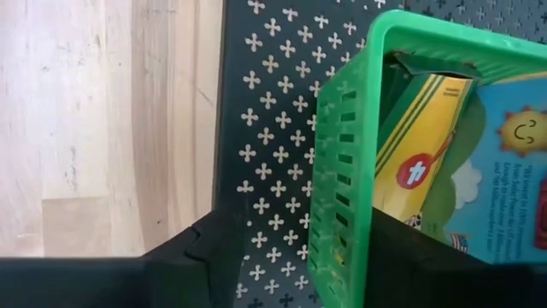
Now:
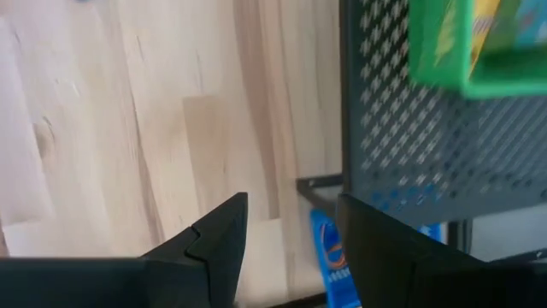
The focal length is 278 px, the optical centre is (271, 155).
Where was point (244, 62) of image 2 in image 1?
[139, 158]
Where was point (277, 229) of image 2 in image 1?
out of view
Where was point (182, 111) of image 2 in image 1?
[41, 215]
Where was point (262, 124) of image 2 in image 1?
[157, 235]
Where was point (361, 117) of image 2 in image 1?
out of view
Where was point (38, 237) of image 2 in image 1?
out of view
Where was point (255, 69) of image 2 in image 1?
[154, 167]
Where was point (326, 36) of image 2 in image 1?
hidden
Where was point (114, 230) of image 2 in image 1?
out of view
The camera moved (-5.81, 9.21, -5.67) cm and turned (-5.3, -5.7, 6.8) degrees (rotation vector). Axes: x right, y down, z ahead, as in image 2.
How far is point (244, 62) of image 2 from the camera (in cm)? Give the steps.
Match in image 1: (139, 158)
Lens distortion: small
Corrected for the turn = (139, 158) rotated by (5.3, 5.7, -6.8) degrees = (171, 146)
Shift in y = 146 - 62 = 84 px
Pixels from centre = 146 - 155 = -9 px
Depth = (focal length × move down - pixels from centre × move ahead) / shift = (278 × 9.21 - (-9) × (-5.67)) / 84 = (2560.38 - 51.03) / 84 = 2509.35 / 84 = 29.9 cm
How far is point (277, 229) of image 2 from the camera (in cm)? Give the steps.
Match in image 1: out of view, so can't triangulate
Depth ≈ 33.9 cm
